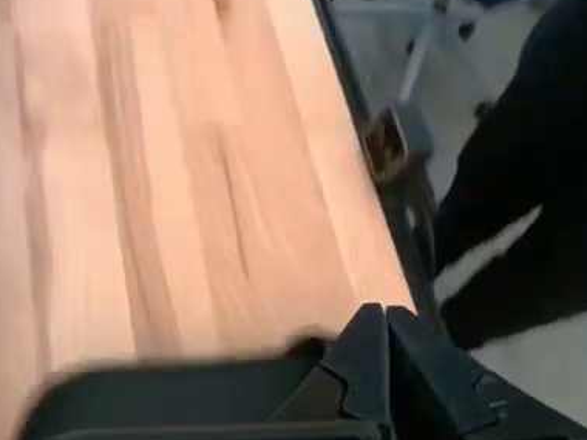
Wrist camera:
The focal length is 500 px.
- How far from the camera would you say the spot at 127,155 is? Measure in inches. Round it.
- 13 inches
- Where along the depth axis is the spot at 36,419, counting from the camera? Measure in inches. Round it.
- 9 inches
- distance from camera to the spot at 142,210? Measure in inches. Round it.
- 12 inches
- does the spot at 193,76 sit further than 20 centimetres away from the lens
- yes
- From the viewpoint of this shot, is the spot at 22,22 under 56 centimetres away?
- yes
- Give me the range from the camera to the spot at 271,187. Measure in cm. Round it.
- 35 centimetres
